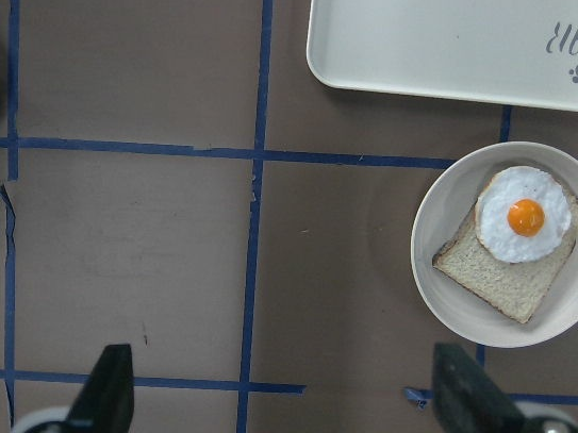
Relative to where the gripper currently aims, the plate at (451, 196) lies one hundred ninety-two millimetres to the right and four millimetres up.
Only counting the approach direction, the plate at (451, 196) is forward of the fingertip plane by three hundred twenty-seven millimetres.
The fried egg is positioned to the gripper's right.
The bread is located four hundred ten millimetres from the end effector's fingertips.
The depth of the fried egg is four hundred fifty-nine millimetres.
